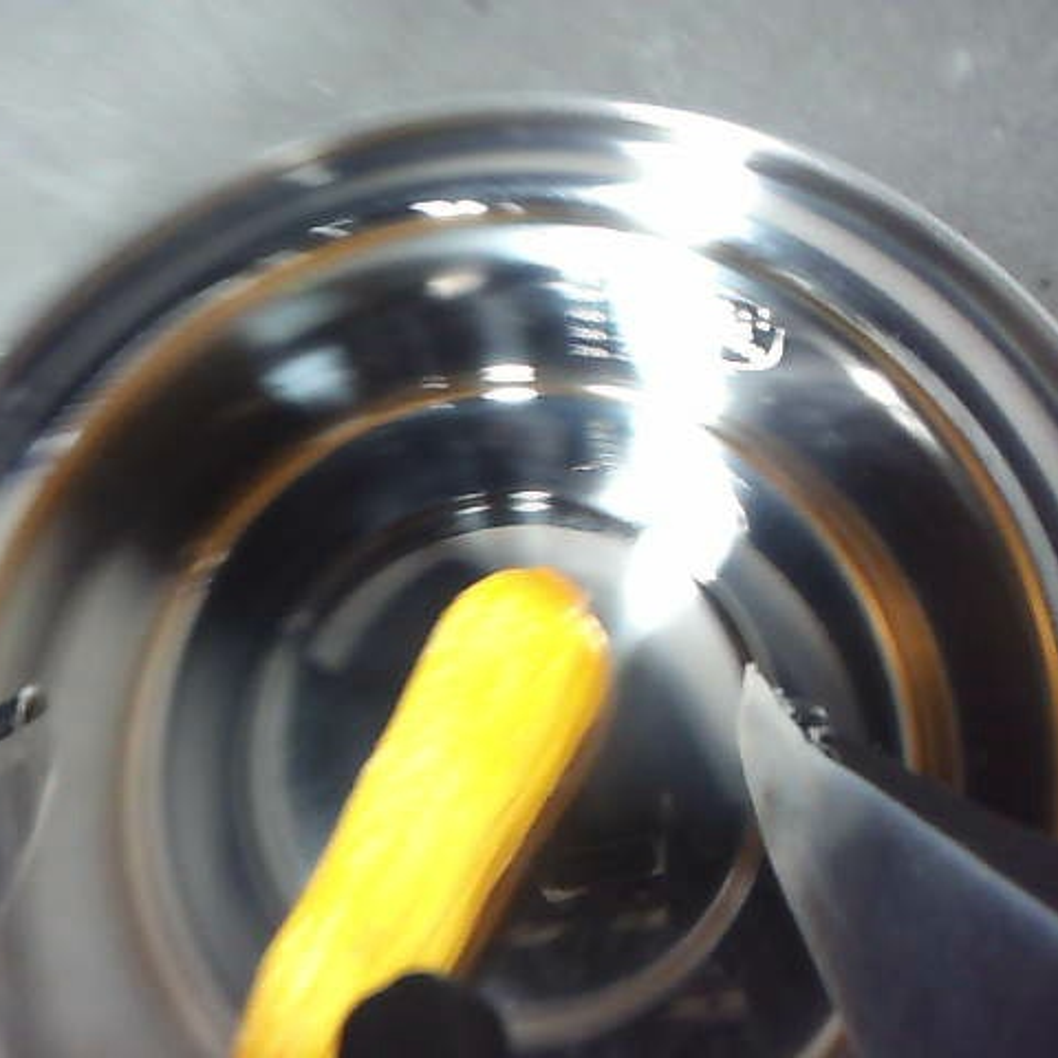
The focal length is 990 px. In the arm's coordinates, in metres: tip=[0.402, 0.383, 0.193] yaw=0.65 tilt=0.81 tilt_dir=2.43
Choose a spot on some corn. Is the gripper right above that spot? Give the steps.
Corn: at (433, 818)
Where the gripper would land: (479, 803)
Offset right in the picture ≈ -0.010 m
Offset up in the picture ≈ -0.003 m
Picture right, in the arm's axes = (cos(yaw), sin(yaw)) = (cos(0.65), sin(0.65)) = (0.796, 0.605)
Picture up, in the arm's axes = (-sin(yaw), cos(yaw)) = (-0.605, 0.796)
Move = offset right × picture right + offset up × picture up = -0.010 × (0.796, 0.605) + (-0.003) × (-0.605, 0.796) = (-0.006, -0.008) m
Target = tip + move = (0.402, 0.383) + (-0.006, -0.008) = (0.396, 0.375) m
Length of the move = √((-0.006)² + (-0.008)²) = 0.010 m
Lined up (within 0.02 m)? 0.010 < 0.02, so yes
